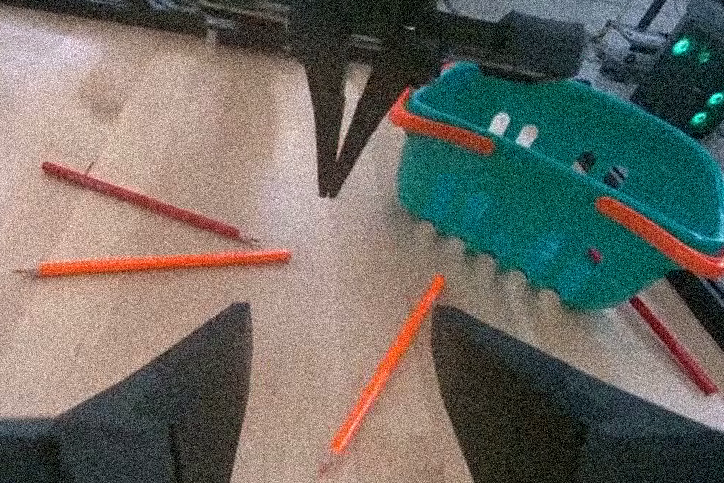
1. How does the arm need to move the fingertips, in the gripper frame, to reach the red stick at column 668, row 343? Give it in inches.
10.1 in to the right, 4.6 in down and 7.7 in forward in the gripper frame.
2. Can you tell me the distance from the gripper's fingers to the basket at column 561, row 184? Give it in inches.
About 9.4 in from the basket at column 561, row 184.
